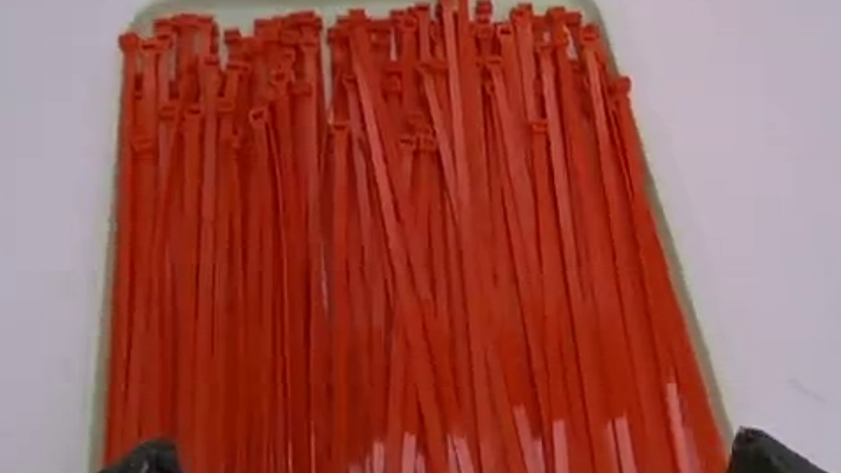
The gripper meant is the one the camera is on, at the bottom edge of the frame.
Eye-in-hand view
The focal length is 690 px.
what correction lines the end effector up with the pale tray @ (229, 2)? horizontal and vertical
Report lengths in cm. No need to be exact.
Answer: 13 to the left / 1 up
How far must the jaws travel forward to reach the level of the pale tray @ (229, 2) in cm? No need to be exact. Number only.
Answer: 33
